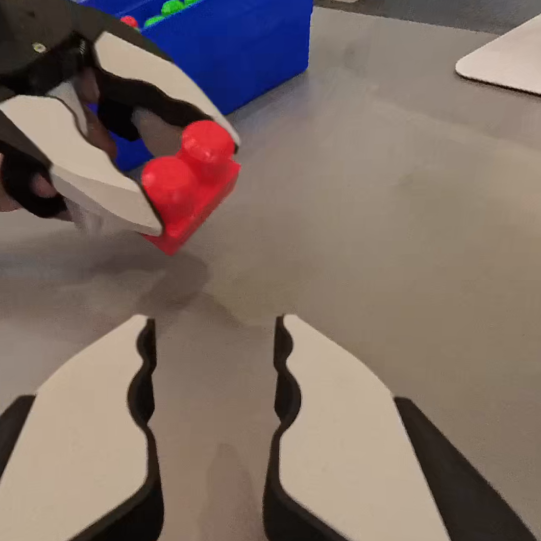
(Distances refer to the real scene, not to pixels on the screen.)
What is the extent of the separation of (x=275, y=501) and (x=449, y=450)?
3.6cm

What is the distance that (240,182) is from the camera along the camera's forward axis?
384mm

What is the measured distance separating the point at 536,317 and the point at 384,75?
33.3 centimetres

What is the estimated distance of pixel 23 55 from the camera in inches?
8.34

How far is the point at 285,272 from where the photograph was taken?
0.292 meters

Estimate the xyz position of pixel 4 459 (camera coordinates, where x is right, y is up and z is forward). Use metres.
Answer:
(-0.049, -0.034, 0.065)

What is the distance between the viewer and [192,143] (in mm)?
216

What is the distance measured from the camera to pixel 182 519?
17.3cm

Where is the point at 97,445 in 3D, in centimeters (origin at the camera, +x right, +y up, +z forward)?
(-3.3, -3.3, 7.0)

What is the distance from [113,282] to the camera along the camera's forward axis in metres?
0.308

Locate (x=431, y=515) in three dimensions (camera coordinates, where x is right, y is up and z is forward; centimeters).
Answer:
(2.6, -4.0, 6.5)

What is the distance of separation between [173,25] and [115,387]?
0.392 metres

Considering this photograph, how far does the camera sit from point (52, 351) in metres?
0.263

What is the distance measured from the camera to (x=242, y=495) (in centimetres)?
18.0

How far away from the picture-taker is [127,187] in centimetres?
19.7
